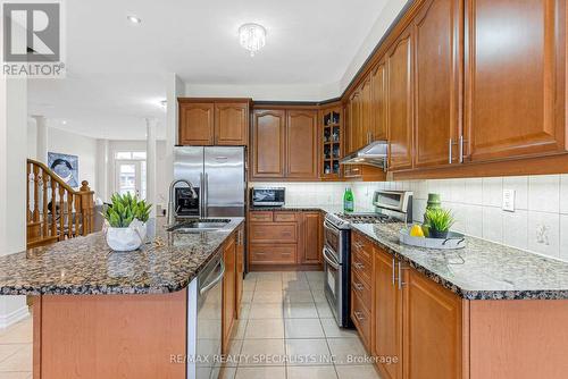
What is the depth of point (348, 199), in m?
3.81
